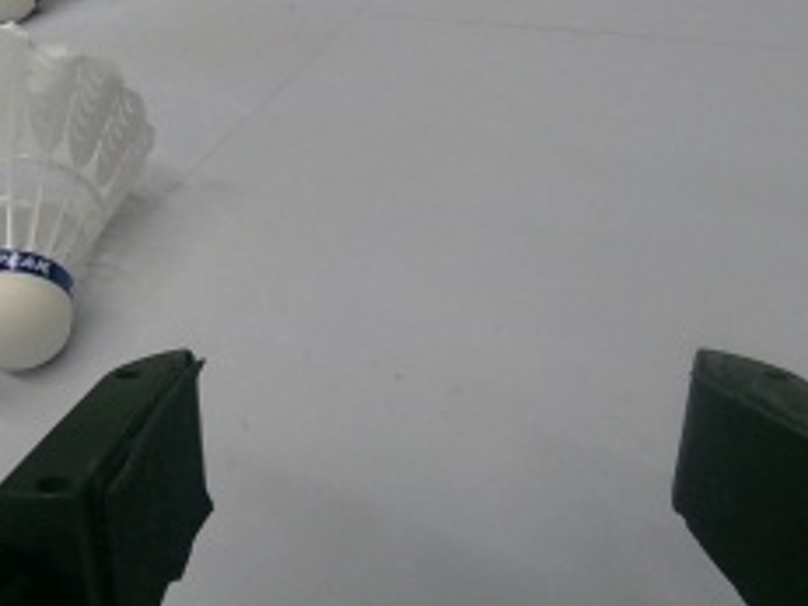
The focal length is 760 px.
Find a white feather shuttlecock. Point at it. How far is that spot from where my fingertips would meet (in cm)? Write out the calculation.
Where the fingertips would meet: pixel (440, 425), depth: about 11.2 cm
White feather shuttlecock: pixel (33, 134), depth: about 18.4 cm
Forward = object depth - fingertip depth = 18.4 - 11.2 = 7.2 cm
Right of the fingertips: about -9.3 cm
Down from the fingertips: about -6.6 cm
Total distance = sqrt(forward^2 + right^2 + down^2) = sqrt(7.2^2 + (-9.3)^2 + (-6.6)^2) = 13.5 cm
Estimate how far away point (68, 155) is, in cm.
18.9
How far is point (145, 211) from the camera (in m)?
0.226
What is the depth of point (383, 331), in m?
0.181
